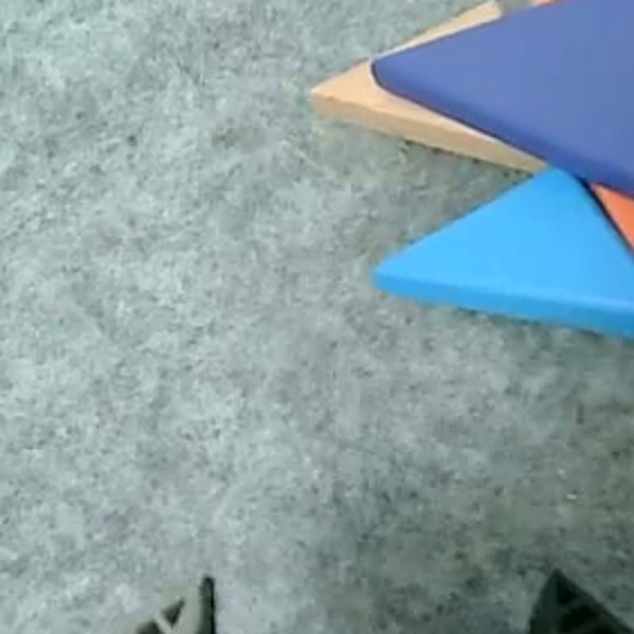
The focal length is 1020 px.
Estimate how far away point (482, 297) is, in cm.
14.4
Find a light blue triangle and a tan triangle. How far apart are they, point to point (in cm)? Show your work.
Light blue triangle: at (536, 255), depth ~ 14.1 cm
Tan triangle: at (347, 97), depth ~ 15.9 cm
Difference across the image ~ 3.7 cm
Depth difference = 15.9 - 14.1 = 1.8 cm
Total distance = sqrt(difference across the image**2 + depth difference**2) = sqrt(3.7**2 + 1.8**2) = 4.1 cm
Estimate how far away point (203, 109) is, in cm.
17.4
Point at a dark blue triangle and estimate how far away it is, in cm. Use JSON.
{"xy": [601, 79], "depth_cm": 14.1}
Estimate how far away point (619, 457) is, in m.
0.139
